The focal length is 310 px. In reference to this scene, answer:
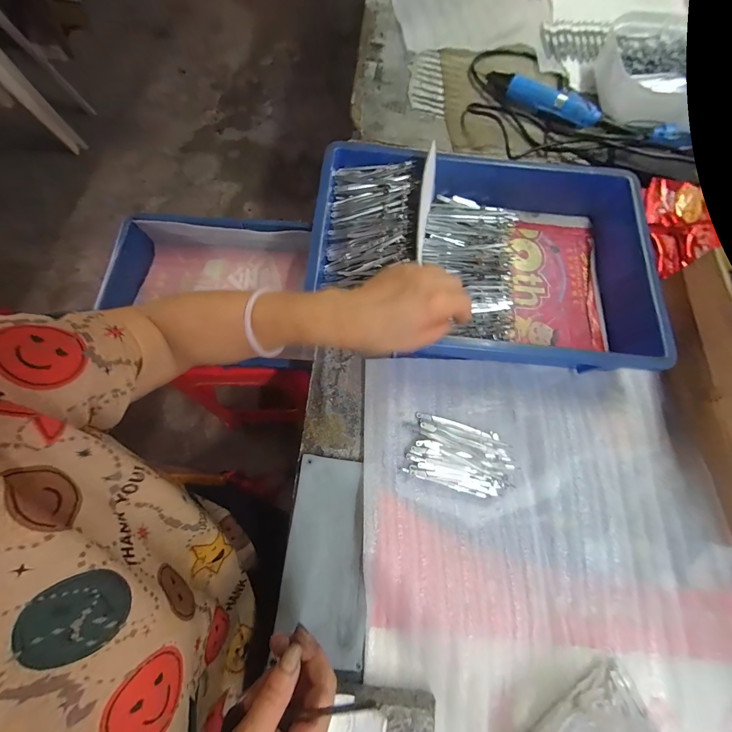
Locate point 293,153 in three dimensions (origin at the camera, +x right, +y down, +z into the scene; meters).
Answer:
(-0.327, -0.961, 1.397)

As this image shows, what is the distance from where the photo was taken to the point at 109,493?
0.232 metres

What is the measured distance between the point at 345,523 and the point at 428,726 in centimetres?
18.3

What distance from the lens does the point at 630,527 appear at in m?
0.358

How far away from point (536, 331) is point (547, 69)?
1.904 ft

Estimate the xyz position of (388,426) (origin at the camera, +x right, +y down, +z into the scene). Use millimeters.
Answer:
(28, 75, 382)

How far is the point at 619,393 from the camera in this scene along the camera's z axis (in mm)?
414

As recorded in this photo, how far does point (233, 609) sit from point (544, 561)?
1.170ft

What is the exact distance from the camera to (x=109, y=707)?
18.3cm

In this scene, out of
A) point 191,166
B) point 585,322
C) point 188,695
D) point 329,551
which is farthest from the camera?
point 191,166

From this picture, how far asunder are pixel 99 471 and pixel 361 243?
33.5 cm

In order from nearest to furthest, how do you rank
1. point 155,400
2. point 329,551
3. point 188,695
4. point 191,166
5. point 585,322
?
point 188,695 < point 329,551 < point 585,322 < point 155,400 < point 191,166

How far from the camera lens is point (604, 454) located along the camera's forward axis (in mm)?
378

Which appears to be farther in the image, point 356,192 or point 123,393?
point 356,192

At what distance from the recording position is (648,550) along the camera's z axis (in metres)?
0.353

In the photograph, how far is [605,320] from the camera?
44.7 cm

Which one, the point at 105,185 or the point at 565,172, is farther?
the point at 105,185

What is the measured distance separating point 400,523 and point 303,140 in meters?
1.609

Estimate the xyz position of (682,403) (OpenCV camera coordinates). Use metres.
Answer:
(0.414, 0.049, 0.404)

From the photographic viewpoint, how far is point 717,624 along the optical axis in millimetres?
328

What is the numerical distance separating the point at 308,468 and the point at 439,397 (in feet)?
0.605

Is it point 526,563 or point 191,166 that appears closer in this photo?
point 526,563

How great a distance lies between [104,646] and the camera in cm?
18.6
